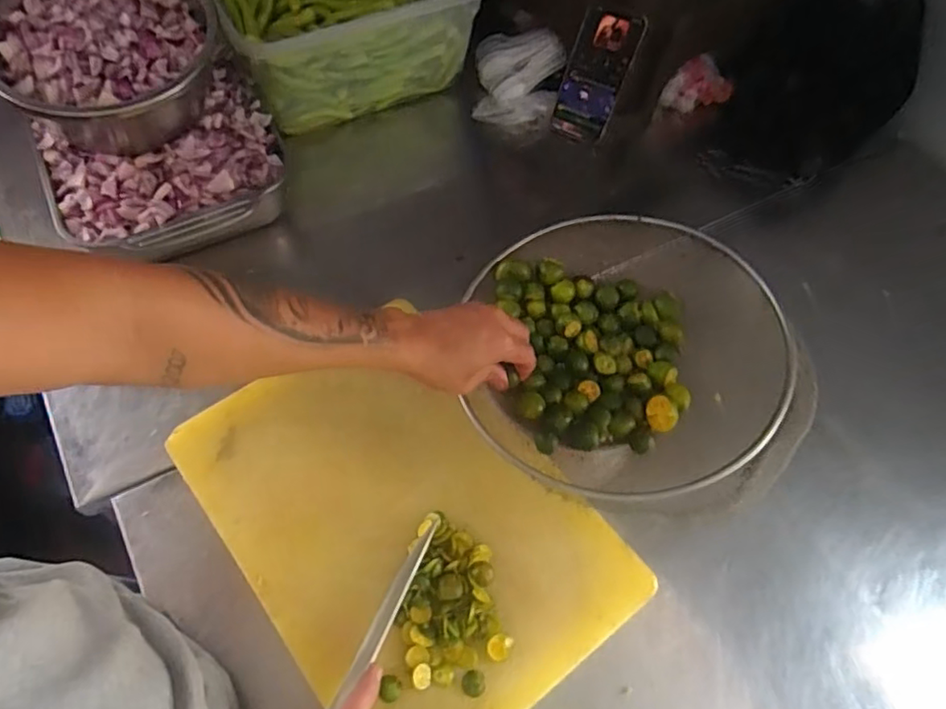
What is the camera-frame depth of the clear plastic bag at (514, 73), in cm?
88.6
